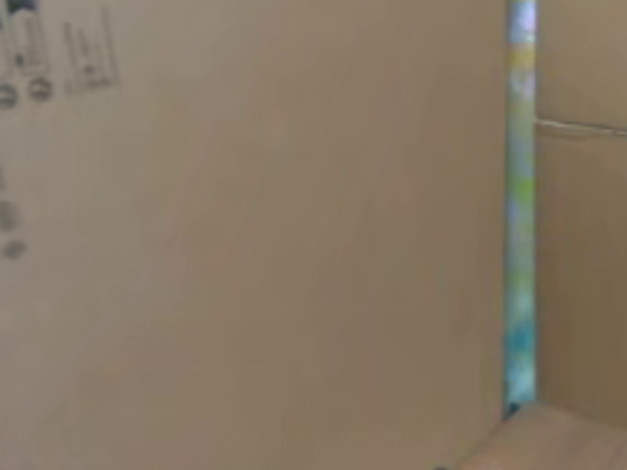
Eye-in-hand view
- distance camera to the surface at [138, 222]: 0.66 meters
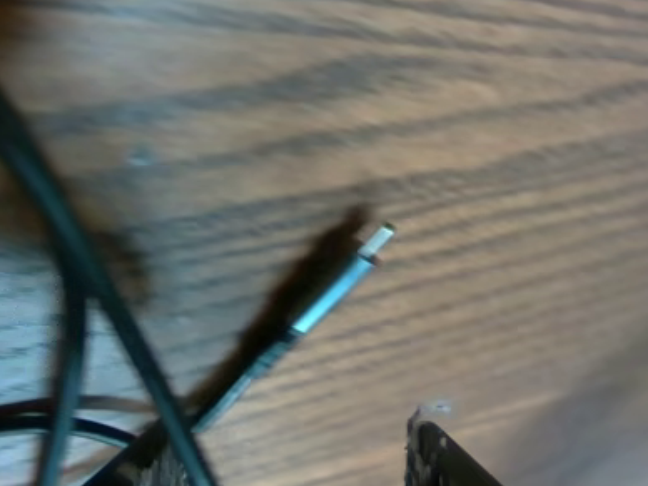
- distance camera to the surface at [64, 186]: 0.08 meters
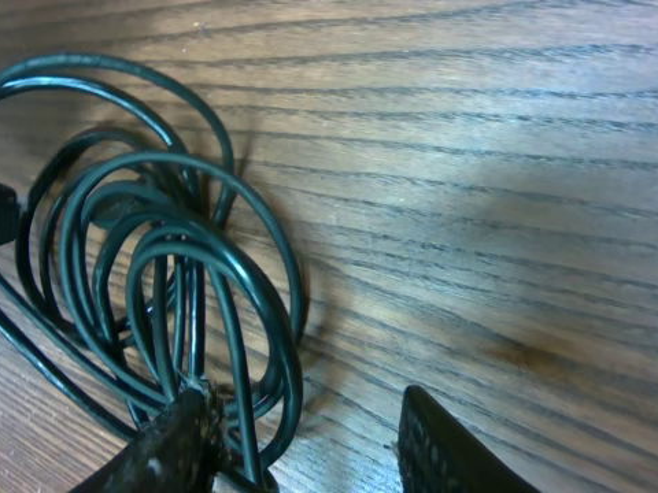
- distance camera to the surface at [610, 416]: 0.11 meters
